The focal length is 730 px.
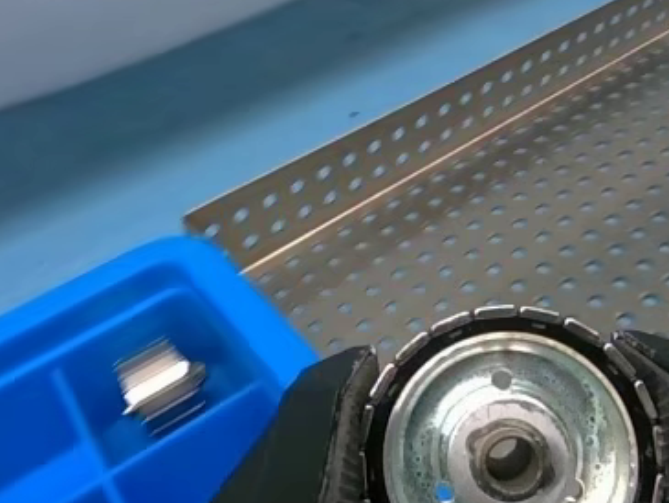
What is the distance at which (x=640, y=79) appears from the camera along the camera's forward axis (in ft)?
1.353

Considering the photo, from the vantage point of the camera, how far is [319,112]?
0.449 meters

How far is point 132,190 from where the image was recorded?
0.419 m

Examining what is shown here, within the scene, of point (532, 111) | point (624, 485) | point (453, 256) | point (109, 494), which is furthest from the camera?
point (532, 111)

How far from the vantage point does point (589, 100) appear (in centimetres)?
40.8

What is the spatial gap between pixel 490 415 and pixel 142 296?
0.201 metres

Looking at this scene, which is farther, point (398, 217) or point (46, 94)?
point (46, 94)

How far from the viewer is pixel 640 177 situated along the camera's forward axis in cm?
35.0

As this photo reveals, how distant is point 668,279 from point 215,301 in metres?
0.190

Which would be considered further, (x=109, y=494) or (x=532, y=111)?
(x=532, y=111)

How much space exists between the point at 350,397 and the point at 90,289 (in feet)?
0.631

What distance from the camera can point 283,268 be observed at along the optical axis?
13.70 inches

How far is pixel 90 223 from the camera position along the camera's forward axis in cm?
40.3

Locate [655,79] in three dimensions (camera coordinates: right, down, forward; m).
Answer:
(0.192, -0.103, 0.411)

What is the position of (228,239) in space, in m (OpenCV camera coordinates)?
(-0.048, -0.005, 0.347)

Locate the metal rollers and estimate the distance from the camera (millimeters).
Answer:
(508, 456), 83 millimeters

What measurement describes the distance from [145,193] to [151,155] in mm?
38

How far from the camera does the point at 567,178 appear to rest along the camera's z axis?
14.14 inches
